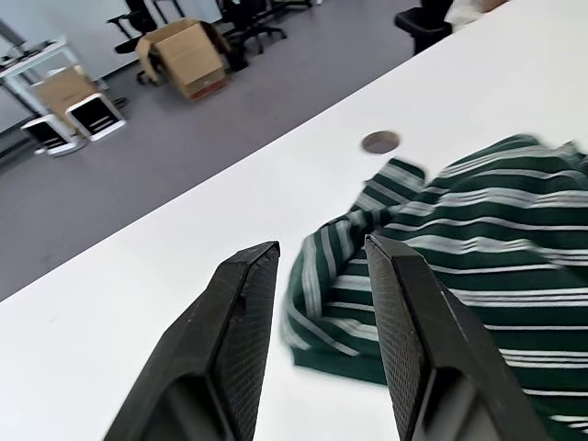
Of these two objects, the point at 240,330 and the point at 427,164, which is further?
the point at 427,164

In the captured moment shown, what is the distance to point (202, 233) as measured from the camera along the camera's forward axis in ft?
1.21

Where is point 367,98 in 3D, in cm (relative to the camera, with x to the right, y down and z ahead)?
(11.2, -23.3, 47.7)

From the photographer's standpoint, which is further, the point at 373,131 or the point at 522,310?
the point at 373,131

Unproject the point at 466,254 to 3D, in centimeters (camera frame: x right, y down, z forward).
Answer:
(13.1, 1.5, 22.3)

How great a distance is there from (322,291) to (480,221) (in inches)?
5.73

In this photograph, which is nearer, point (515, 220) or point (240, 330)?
point (240, 330)

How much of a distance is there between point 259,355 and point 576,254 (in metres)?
0.25

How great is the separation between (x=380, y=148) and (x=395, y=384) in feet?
1.19

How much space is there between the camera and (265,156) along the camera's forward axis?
0.44 meters

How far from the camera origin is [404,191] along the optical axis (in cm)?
29.5

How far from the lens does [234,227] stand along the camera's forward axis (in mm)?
359

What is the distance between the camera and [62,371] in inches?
11.69

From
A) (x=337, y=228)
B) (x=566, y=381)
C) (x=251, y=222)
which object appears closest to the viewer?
(x=566, y=381)

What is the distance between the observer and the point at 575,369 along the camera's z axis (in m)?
0.17

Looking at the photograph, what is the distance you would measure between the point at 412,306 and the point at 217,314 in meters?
0.04

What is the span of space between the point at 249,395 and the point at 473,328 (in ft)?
0.17

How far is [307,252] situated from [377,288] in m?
0.16

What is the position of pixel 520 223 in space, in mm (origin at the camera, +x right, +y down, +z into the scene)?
(179, -9, 227)

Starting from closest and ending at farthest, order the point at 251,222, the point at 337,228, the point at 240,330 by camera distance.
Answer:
the point at 240,330 → the point at 337,228 → the point at 251,222

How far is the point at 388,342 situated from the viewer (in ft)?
0.24

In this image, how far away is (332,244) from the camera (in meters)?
0.24

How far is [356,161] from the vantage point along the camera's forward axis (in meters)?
0.38
